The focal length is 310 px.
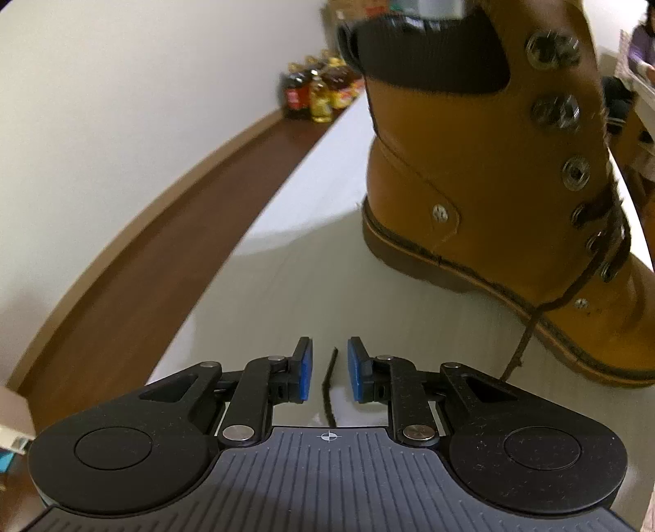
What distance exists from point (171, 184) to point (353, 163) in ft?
4.194

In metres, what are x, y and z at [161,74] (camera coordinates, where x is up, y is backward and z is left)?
(0.823, -0.939, 0.702)

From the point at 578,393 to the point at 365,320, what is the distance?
0.167 m

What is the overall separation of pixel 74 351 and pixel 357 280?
1367 millimetres

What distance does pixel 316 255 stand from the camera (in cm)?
24.4

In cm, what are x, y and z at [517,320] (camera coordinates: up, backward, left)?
(-3.5, -18.5, -13.3)

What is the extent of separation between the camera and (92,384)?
0.851 m

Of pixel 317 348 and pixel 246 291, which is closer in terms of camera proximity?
pixel 317 348

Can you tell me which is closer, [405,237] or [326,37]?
[405,237]

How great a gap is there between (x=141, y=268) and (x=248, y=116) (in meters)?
0.951

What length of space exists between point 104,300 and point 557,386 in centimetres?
145.2

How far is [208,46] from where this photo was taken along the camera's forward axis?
1027mm

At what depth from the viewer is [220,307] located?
0.233m

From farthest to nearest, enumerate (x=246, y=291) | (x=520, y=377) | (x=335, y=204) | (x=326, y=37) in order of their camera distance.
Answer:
(x=326, y=37), (x=335, y=204), (x=246, y=291), (x=520, y=377)

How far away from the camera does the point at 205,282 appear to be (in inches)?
40.40

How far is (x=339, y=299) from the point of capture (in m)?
0.217

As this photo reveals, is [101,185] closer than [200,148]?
Yes

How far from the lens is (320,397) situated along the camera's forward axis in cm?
17.9

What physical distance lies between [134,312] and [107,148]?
2.229 ft

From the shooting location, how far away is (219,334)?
0.217m

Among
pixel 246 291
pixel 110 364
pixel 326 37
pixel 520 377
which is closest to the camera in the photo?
pixel 520 377

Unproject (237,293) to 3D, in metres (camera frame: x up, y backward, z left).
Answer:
(-0.017, -0.237, 0.074)

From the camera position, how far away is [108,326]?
0.989m
